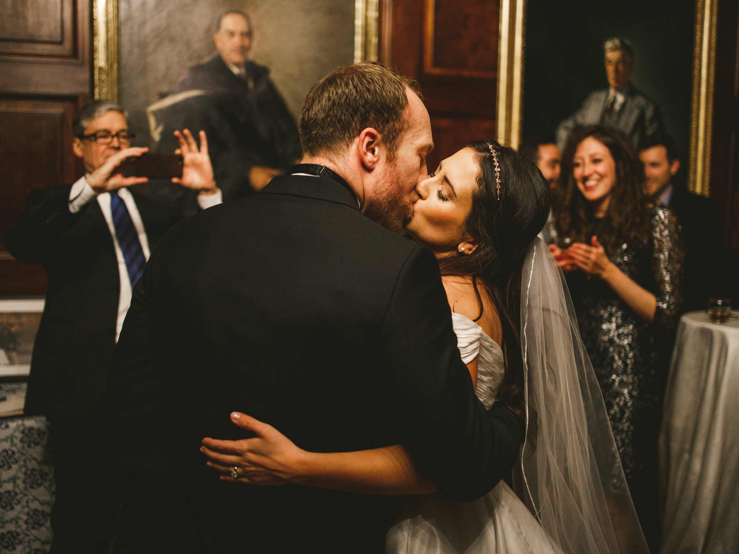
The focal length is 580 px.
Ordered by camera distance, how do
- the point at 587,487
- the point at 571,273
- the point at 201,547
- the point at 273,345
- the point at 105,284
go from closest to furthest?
1. the point at 273,345
2. the point at 201,547
3. the point at 587,487
4. the point at 105,284
5. the point at 571,273

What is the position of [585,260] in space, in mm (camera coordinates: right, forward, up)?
(983, 2624, 77)

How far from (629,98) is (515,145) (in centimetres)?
106

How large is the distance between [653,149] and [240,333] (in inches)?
147

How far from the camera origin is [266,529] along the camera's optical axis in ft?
3.78

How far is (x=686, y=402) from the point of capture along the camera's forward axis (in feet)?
9.00

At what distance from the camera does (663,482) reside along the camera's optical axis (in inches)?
113

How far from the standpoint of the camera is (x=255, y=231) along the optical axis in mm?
1106

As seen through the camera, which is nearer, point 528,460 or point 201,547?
point 201,547

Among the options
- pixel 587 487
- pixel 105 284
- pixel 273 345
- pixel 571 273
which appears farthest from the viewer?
pixel 571 273

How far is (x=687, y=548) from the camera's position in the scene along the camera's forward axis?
252cm

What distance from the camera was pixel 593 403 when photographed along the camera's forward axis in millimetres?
1891

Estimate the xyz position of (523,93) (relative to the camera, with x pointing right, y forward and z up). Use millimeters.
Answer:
(1039, 3888, 1238)

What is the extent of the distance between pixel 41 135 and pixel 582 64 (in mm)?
3489

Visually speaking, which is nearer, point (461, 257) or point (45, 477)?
point (461, 257)

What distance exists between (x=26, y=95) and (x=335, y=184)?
2.75 meters

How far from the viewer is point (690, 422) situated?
272cm

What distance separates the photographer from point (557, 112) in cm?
400

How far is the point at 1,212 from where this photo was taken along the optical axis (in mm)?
3119

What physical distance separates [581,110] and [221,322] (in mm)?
3712

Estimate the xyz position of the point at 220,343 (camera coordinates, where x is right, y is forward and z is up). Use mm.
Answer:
(-280, 1083, -125)

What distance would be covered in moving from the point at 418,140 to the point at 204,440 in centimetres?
79
